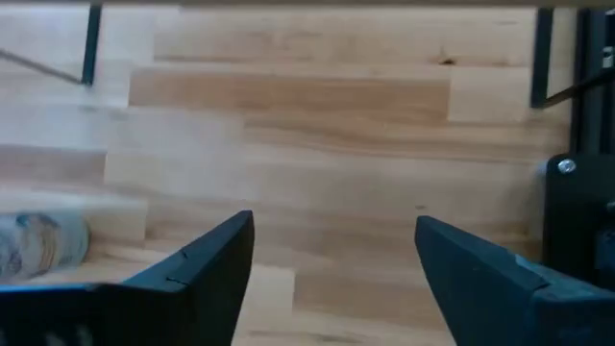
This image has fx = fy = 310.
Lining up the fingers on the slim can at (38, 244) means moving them 9 inches to the left and 3 inches down.
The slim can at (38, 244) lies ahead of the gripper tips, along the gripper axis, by 4 inches.
